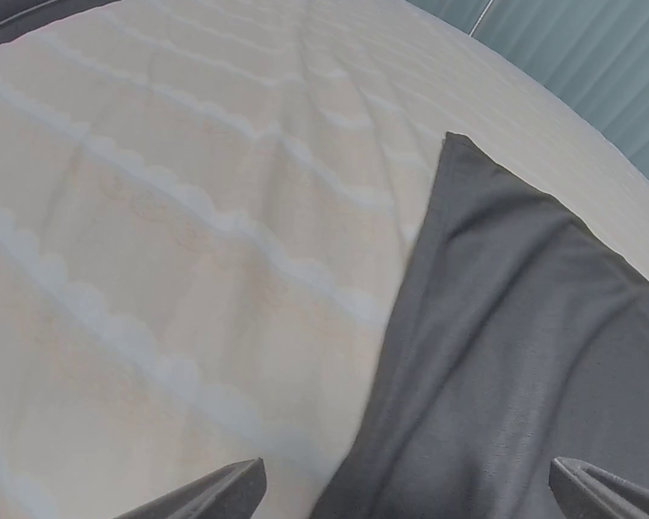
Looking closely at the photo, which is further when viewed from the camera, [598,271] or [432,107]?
[432,107]

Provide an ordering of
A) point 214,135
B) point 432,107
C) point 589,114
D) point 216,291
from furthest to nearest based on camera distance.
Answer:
point 589,114, point 432,107, point 214,135, point 216,291

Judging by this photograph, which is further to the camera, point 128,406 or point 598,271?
point 598,271

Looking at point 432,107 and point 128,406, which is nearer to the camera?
point 128,406

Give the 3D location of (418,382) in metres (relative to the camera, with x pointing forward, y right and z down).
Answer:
(0.131, 0.041, 0.056)

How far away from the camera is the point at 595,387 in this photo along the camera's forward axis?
0.503ft

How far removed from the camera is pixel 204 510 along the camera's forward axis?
6.2cm

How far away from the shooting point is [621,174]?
604 mm

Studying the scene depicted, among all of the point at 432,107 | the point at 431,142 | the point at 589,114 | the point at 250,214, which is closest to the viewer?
the point at 250,214

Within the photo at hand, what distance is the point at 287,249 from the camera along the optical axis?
0.169m

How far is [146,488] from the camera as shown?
9.2cm

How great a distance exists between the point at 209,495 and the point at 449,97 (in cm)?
48.4

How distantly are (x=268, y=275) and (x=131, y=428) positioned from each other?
3.52 inches

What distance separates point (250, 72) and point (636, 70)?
1675 millimetres

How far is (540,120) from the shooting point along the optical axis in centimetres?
53.2

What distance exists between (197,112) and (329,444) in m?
0.234

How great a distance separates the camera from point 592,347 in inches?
6.89

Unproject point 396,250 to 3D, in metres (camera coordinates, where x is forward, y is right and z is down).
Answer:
(0.188, 0.043, -0.006)

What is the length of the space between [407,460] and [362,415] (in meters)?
0.028

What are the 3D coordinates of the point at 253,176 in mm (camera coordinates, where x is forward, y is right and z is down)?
(194, -44, -51)

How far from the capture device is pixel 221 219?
17.0 cm

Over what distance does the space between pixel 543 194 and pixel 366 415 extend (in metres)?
0.294

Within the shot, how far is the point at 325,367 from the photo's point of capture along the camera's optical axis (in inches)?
5.35
